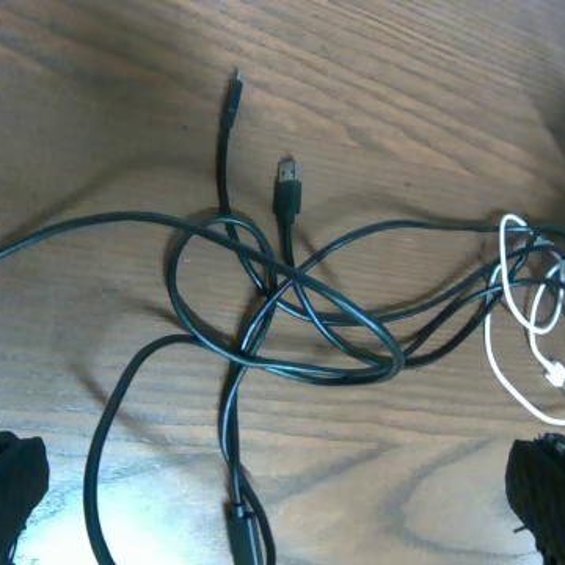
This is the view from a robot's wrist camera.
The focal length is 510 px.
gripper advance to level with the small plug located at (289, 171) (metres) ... 0.221
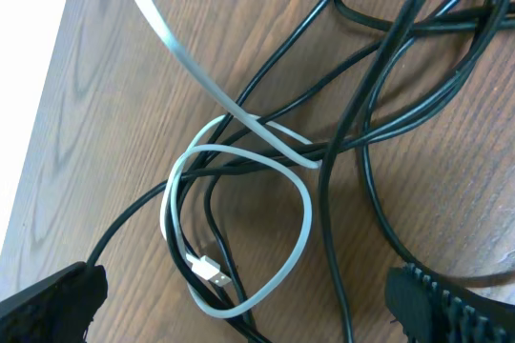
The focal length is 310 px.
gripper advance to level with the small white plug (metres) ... 0.084
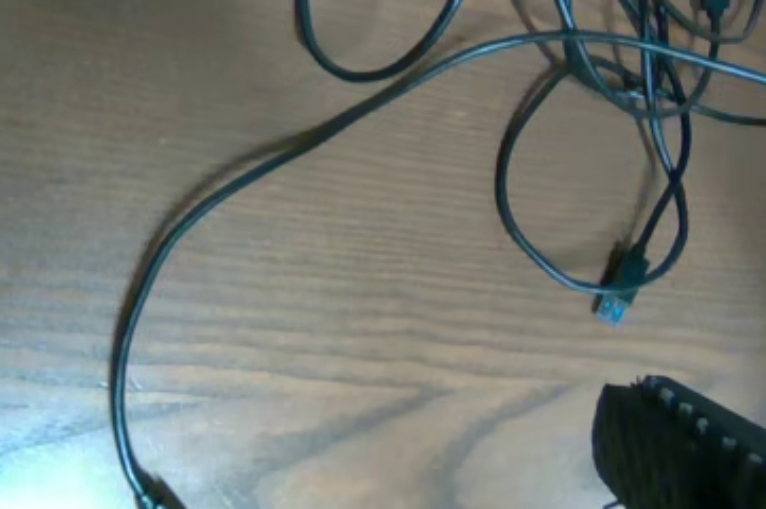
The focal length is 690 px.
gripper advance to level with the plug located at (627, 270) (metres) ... 0.231
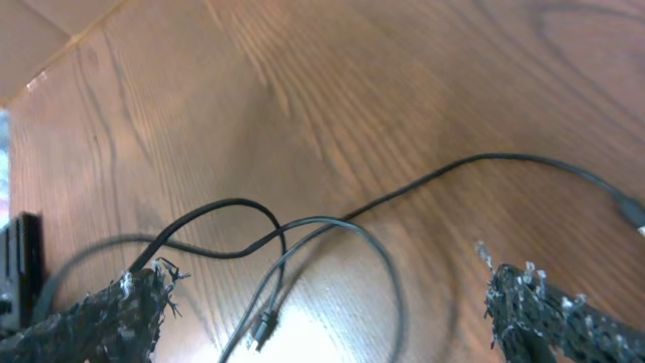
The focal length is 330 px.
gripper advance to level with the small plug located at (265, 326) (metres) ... 0.135
